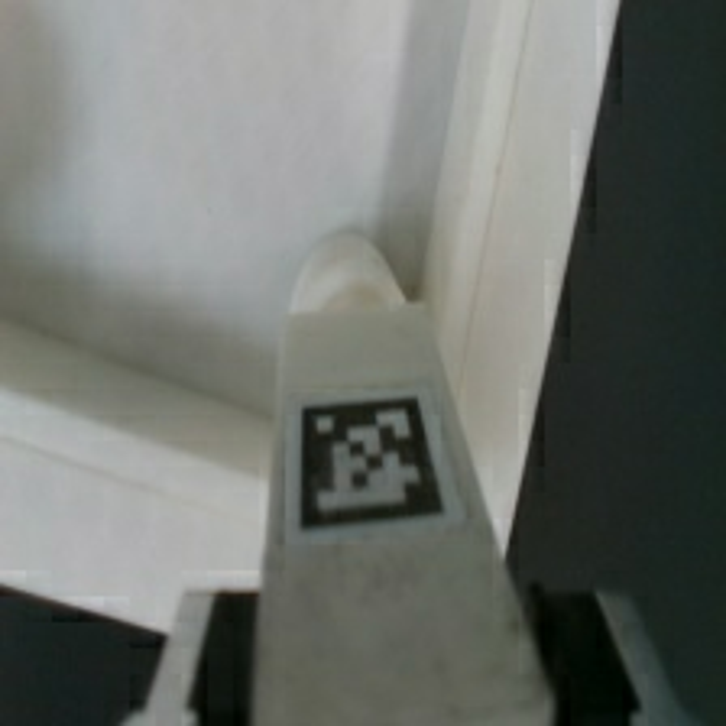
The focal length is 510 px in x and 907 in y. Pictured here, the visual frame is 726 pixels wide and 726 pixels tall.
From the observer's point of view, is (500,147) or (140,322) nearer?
(500,147)

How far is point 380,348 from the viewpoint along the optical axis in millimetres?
98

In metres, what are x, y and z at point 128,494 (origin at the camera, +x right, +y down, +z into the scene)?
(-0.059, 0.019, 0.125)

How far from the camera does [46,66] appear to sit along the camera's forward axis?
0.425ft

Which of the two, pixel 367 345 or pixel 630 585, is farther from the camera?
pixel 630 585

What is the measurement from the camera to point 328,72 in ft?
0.45

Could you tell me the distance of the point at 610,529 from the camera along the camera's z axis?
0.565 feet

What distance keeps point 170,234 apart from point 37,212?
0.03m

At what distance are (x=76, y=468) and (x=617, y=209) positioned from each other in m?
0.15

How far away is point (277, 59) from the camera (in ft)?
0.45

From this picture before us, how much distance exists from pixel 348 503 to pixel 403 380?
0.02 meters

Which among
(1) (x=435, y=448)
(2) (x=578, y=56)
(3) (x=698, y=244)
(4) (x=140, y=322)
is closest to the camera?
(1) (x=435, y=448)

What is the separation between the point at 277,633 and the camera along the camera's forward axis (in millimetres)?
58

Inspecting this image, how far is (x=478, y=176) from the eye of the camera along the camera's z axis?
0.393 feet

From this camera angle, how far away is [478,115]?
0.12 meters

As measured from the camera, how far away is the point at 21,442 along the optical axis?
0.12m

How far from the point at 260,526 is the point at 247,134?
59mm

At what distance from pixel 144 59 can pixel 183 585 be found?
0.08 metres

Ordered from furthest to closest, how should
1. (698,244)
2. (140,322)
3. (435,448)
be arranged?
(698,244) > (140,322) > (435,448)

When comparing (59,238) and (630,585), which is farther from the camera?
(630,585)

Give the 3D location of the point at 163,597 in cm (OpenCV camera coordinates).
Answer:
(-5.1, 3.4, 12.9)

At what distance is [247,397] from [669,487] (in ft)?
0.46

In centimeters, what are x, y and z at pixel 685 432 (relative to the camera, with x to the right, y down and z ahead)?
(10.5, 1.4, 17.1)
